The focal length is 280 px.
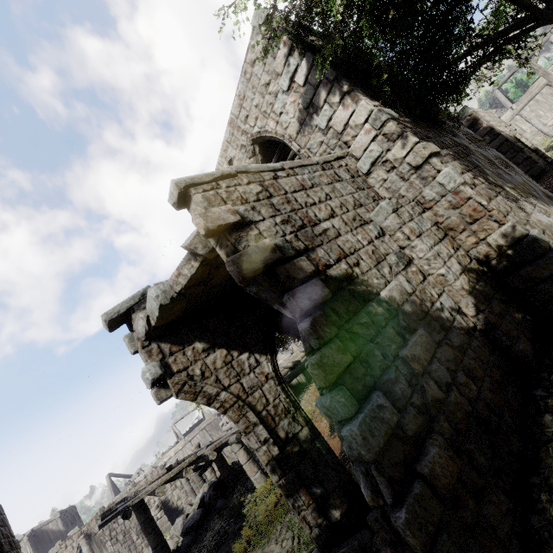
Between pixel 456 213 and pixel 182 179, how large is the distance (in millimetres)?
5658

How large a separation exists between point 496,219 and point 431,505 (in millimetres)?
5274

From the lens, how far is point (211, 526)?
11.5 meters

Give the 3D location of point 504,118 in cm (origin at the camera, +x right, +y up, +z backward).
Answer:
(2028, 1404, -2462)

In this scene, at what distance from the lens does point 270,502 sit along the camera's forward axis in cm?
863

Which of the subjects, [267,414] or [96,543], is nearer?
[267,414]

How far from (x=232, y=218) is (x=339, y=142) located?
15.6ft

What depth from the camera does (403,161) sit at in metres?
6.40

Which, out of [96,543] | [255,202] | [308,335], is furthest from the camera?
[96,543]

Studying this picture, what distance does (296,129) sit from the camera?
8.05m

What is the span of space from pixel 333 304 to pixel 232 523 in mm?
11092

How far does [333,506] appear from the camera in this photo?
5.45m

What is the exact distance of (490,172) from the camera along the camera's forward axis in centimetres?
730

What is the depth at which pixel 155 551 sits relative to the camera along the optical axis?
424 inches

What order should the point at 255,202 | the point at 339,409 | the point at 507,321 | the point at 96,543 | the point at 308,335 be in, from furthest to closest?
1. the point at 96,543
2. the point at 507,321
3. the point at 255,202
4. the point at 308,335
5. the point at 339,409

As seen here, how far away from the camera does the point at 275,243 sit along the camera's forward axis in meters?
4.23

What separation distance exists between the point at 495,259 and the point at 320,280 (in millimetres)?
4349

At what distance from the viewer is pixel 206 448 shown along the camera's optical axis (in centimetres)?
1109

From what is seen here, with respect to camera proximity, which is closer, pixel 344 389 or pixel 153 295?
pixel 344 389

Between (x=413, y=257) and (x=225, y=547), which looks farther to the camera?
(x=225, y=547)

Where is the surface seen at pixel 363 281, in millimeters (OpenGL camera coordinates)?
(1467, -80, -4672)

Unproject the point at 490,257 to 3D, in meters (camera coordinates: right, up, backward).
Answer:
(4.54, 0.41, -5.88)

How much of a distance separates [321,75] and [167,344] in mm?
7454
